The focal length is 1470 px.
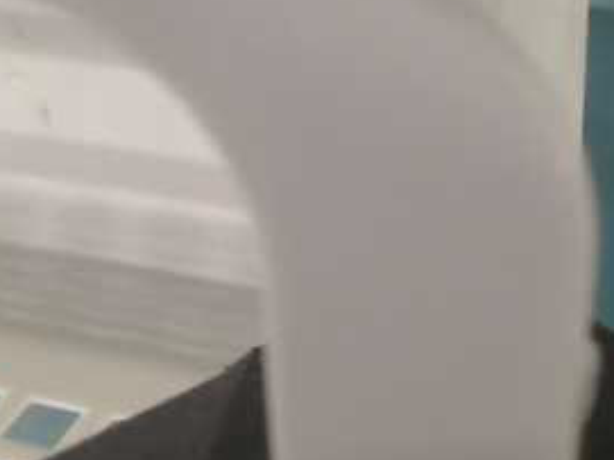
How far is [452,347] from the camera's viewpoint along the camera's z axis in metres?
0.08

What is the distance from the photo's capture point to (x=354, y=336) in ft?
0.28

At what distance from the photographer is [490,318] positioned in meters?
0.08

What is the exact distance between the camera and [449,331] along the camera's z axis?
0.08 metres

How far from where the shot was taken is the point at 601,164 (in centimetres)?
49.0

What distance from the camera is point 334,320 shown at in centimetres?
8.4

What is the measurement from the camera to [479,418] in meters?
0.09

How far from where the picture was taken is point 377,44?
77mm

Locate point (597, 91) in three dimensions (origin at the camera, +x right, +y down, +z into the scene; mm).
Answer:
(95, -45, 479)

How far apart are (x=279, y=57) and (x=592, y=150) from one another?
423 millimetres

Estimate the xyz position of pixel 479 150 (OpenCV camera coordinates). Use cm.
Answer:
(0.9, -0.4, 7.8)

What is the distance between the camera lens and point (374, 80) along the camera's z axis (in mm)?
77

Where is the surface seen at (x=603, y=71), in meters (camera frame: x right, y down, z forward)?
(0.096, -0.051, 0.475)
